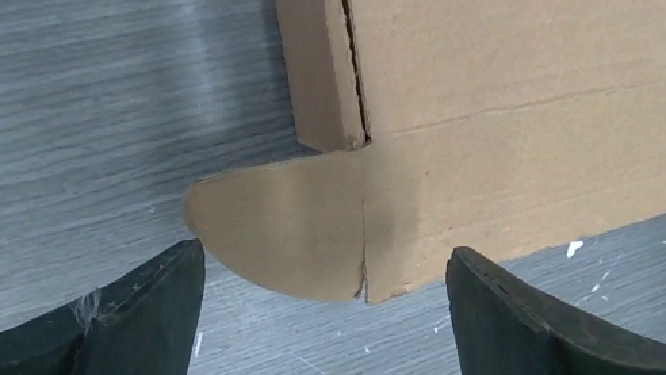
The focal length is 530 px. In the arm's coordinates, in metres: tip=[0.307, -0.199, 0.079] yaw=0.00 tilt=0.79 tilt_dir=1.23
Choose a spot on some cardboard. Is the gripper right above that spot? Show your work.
Cardboard: pixel (536, 30)
Where the gripper would land: (311, 242)
Error right in the picture ≈ 0.070 m
Error up in the picture ≈ 0.064 m
Picture right, in the arm's axes = (cos(yaw), sin(yaw)) = (cos(0.00), sin(0.00)) = (1.000, 0.000)
Picture up, in the arm's axes = (-sin(yaw), cos(yaw)) = (0.000, 1.000)
Move = error right × picture right + error up × picture up = 0.070 × (1.000, 0.000) + 0.064 × (0.000, 1.000) = (0.070, 0.064) m
Goal = tip + move = (0.307, -0.199) + (0.070, 0.064) = (0.377, -0.135) m
Distance to move = √(0.070² + 0.064²) = 0.095 m
Lined up (within 0.02 m)? 0.095 ≥ 0.02, so no
